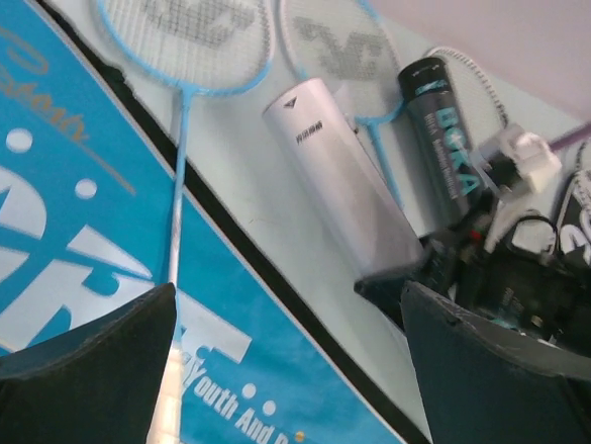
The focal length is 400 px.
The gap between the jaw tips and the blue cover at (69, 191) is about 0.26 m.
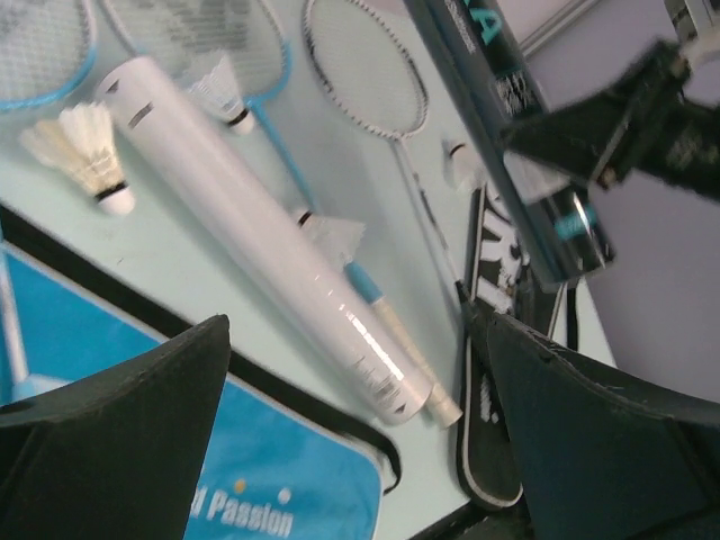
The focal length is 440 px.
The gap between the jaw tips and the black tube is about 0.28 m.
